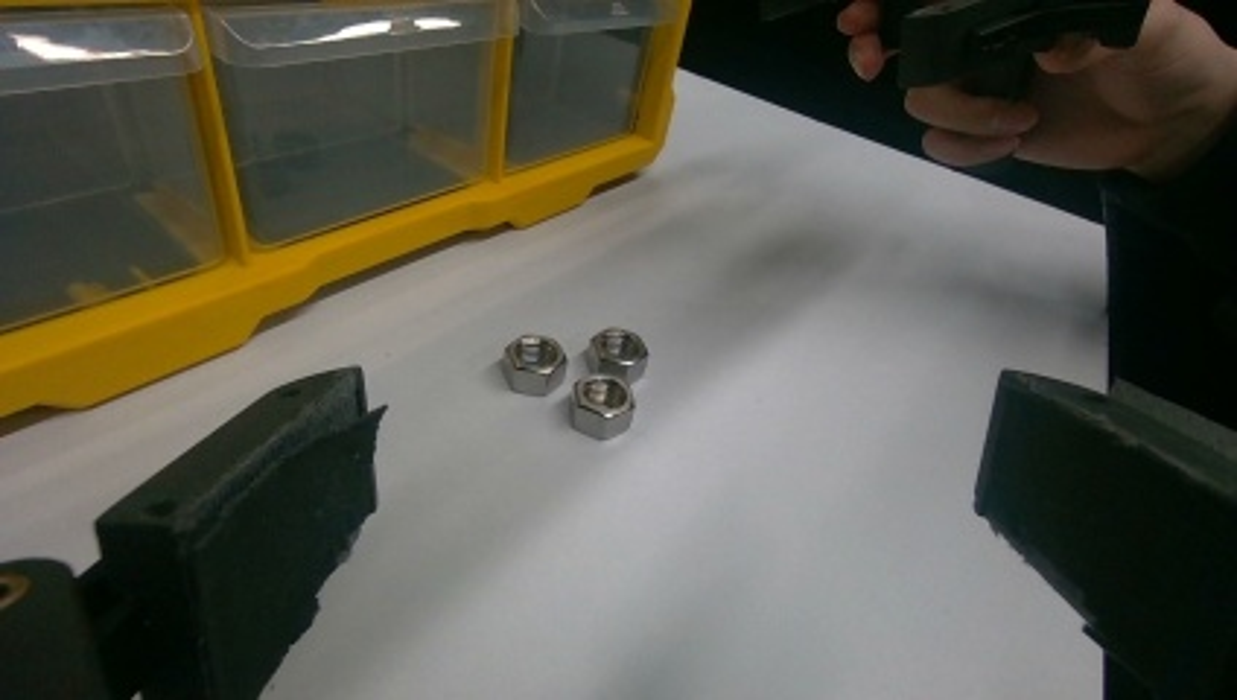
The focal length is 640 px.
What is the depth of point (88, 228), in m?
0.179
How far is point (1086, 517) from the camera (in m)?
0.071
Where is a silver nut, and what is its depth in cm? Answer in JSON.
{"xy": [617, 345], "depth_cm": 24.9}
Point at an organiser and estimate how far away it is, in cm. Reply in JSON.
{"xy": [109, 226], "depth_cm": 18.3}
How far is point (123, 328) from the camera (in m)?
0.187
